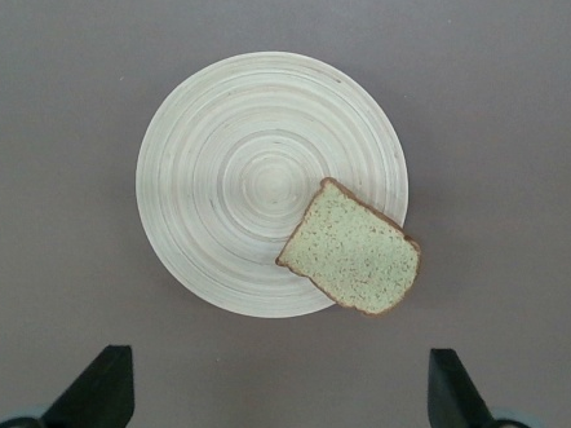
Would the hand remain short of the plate located at column 240, row 144 following a 710 millimeters forward move along its axis? (Y/N) N
How do I reposition the tool tip sideways and up or down so it's aimed at the plate located at column 240, row 144? Answer in mm. Use signs: + is right and up. [-75, 54]
Q: lateral offset of the bread located at column 355, row 254 from the end effector's fingertips. Answer in mm. Count right as positive. 54
camera to the bread located at column 355, row 254 distance pls
Answer in mm. 553
